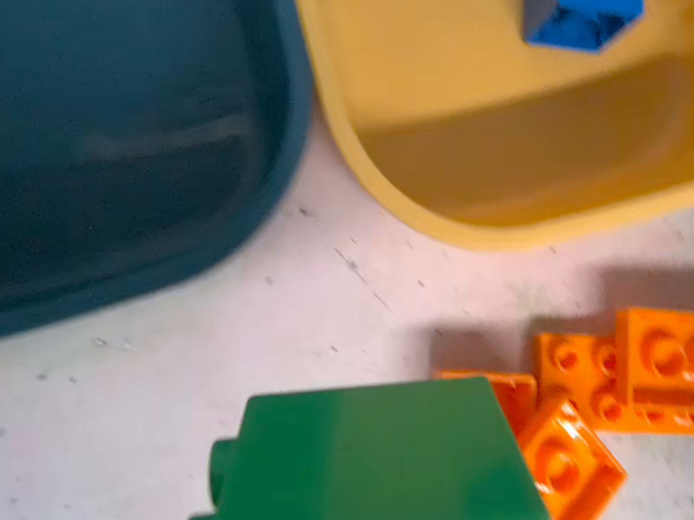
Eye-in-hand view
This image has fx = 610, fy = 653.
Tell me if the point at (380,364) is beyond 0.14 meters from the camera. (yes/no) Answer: yes
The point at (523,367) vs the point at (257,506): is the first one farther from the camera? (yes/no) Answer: yes
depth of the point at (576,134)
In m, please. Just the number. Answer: 0.231
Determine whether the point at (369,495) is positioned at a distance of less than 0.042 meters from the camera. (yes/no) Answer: no
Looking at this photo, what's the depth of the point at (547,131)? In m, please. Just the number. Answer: 0.230
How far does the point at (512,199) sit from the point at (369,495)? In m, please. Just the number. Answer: 0.170
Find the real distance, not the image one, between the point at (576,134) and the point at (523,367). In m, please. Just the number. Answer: 0.086
